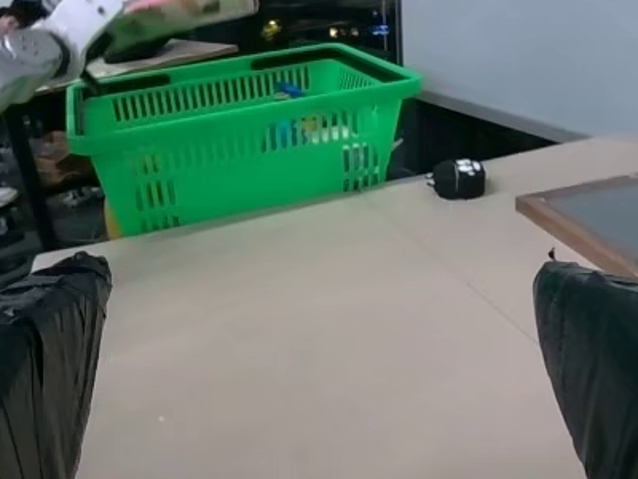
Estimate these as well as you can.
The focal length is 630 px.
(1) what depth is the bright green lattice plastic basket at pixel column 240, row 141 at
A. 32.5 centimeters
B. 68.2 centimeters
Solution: B
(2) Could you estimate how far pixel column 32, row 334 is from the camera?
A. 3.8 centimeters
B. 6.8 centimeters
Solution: B
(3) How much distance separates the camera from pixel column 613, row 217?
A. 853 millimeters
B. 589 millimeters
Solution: B
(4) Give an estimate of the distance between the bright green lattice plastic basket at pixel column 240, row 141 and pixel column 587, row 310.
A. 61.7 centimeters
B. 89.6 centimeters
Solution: A
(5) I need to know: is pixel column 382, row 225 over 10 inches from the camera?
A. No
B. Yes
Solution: B
